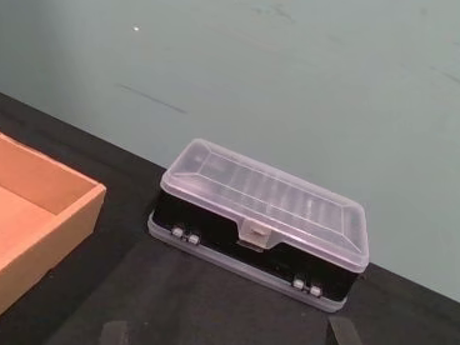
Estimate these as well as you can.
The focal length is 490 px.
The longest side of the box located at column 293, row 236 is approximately 0.153 m.
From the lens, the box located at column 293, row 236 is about 0.344 m away.
